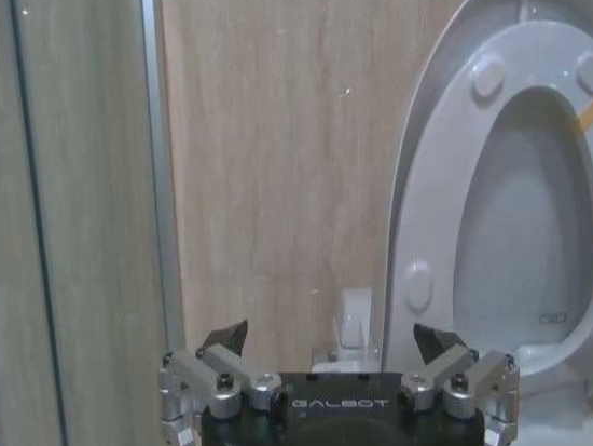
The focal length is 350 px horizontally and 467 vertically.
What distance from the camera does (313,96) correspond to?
0.810m

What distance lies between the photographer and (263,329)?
83.0 cm

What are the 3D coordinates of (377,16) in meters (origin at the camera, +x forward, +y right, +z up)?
(0.795, 0.188, 0.358)

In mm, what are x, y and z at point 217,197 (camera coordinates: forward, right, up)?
(820, -185, 44)

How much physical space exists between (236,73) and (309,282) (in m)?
0.400

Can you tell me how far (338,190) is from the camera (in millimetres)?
823

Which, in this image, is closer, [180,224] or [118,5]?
[118,5]

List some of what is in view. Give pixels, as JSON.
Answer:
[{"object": "lid", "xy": [441, 98]}]

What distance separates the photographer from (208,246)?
0.824 m

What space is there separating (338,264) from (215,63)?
0.449 metres

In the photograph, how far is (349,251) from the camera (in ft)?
2.723

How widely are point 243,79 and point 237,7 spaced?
12.0cm

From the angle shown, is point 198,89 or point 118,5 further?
point 198,89

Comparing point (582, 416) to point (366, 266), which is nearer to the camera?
point (582, 416)

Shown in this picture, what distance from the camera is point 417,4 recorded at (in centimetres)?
79.0

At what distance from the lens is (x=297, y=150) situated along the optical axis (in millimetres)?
816

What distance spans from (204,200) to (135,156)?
0.541ft

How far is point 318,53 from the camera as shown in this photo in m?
0.803
